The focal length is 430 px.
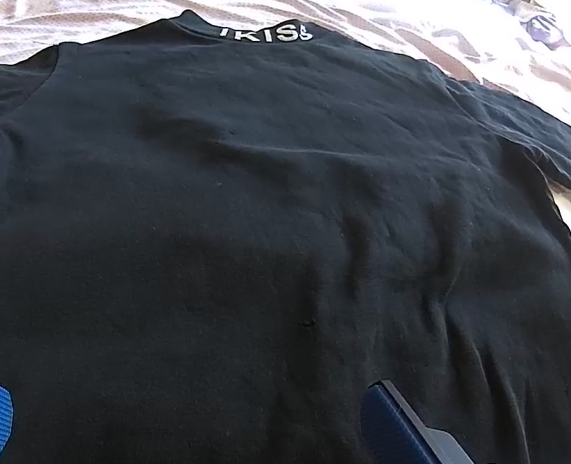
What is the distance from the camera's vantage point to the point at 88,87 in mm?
283

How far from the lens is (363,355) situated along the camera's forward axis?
18.4cm

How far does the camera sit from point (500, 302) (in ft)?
0.76

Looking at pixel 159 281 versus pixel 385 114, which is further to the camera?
pixel 385 114

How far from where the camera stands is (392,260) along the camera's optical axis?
22.0cm

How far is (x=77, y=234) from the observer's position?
7.33 inches

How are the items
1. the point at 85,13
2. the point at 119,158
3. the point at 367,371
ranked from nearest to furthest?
the point at 367,371, the point at 119,158, the point at 85,13

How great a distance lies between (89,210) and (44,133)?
8.3 centimetres

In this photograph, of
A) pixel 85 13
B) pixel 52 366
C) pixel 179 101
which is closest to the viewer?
pixel 52 366

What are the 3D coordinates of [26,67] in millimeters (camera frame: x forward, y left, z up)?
(299, 211, 149)

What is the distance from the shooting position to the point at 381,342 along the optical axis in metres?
0.19

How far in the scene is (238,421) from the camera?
0.504ft

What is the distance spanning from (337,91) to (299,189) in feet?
0.46

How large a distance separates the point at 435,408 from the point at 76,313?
169 mm

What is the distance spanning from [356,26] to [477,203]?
327 millimetres

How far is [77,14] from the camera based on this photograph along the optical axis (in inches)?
15.63

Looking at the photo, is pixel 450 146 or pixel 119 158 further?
pixel 450 146

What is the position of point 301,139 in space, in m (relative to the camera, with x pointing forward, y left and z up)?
(0.285, -0.012, 0.062)

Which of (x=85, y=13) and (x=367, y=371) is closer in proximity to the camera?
(x=367, y=371)

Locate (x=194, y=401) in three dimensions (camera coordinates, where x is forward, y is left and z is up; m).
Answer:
(0.154, 0.033, -0.066)

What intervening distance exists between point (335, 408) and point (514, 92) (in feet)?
1.41

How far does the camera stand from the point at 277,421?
157 mm

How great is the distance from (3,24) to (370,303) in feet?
1.63
